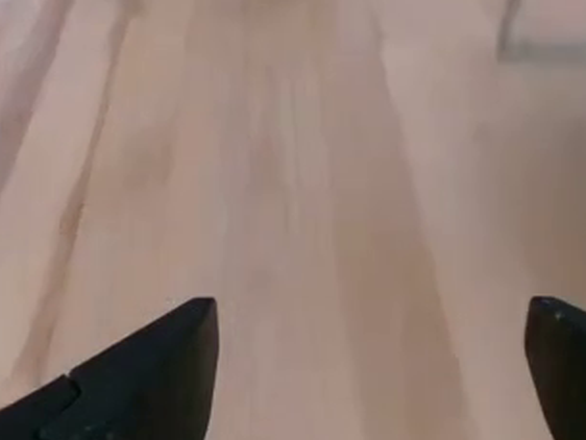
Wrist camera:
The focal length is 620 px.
Let me check the distance from point (x=198, y=214) to point (x=2, y=14).
(A) 6 inches (B) 29 inches (C) 17 inches (D) 10 inches
D
Where along the depth axis is point (x=185, y=377), counting from the camera?
(A) 6 inches (B) 3 inches
B
Could you estimate how far point (x=198, y=214) is from the camera?
(A) 6 inches (B) 13 inches (C) 9 inches
B
From the camera's point of view, which is nearer: point (x=146, y=93) or point (x=133, y=419)?
(A) point (x=133, y=419) (B) point (x=146, y=93)
A
Give me the depth of point (x=346, y=273).
(A) 1 inch (B) 3 inches (C) 12 inches (D) 6 inches
C
Checking: how far is point (x=2, y=14) from my camera right now?
(A) 19 inches (B) 4 inches (C) 9 inches (D) 41 inches
A
is point (x=154, y=429) closer than 6 inches to the camera
(A) No (B) Yes
B
Give the 3D distance separating point (x=146, y=93) and point (x=133, y=419).
(A) 14 inches (B) 10 inches
A
